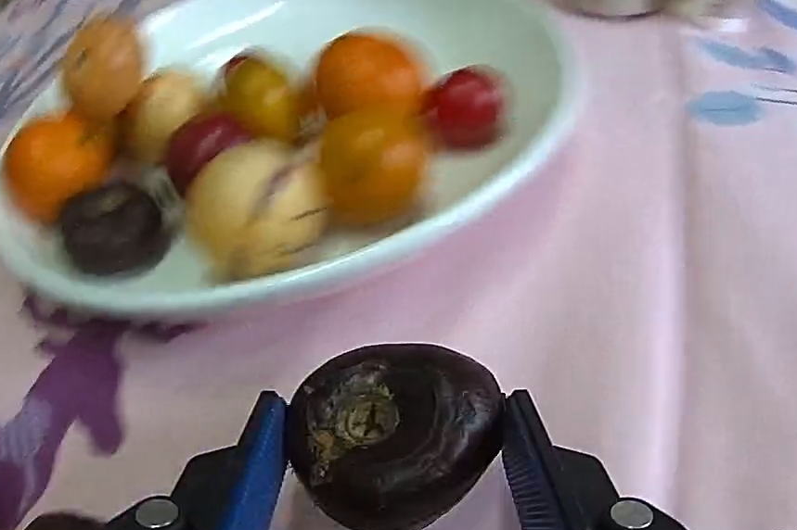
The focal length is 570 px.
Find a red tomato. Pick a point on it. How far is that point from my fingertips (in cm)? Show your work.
Where the fingertips would meet: pixel (401, 419), depth: about 12.9 cm
Red tomato: pixel (463, 107), depth: about 20.1 cm
Ahead = object depth - fingertip depth = 20.1 - 12.9 = 7.2 cm
Right of the fingertips: about 2.3 cm
Down from the fingertips: about -9.2 cm
Straight-line distance = sqrt(ahead^2 + right^2 + down^2) = sqrt(7.2^2 + 2.3^2 + (-9.2)^2) = 11.9 cm
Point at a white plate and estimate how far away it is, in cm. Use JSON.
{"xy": [452, 16], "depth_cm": 27.6}
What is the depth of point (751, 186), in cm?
18.9
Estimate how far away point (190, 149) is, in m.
0.183
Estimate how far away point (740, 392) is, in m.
0.138
